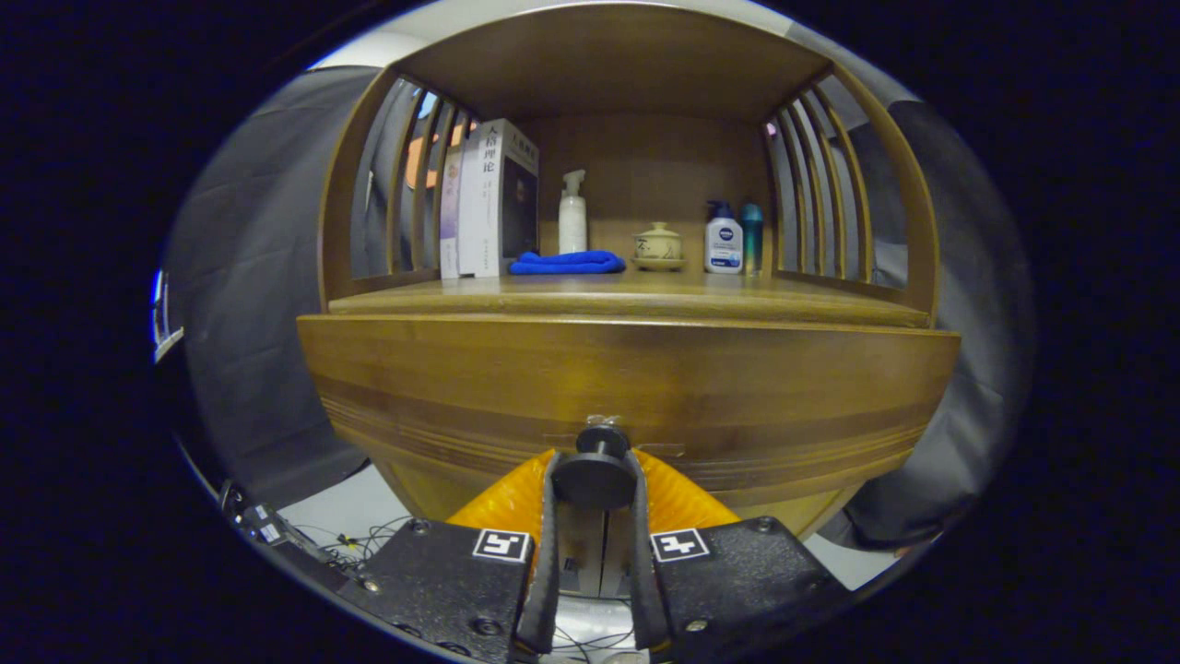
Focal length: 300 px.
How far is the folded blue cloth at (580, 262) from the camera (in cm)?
39.0
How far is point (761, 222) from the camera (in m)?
0.42
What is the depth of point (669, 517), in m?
0.08
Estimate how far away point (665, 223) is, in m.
0.43
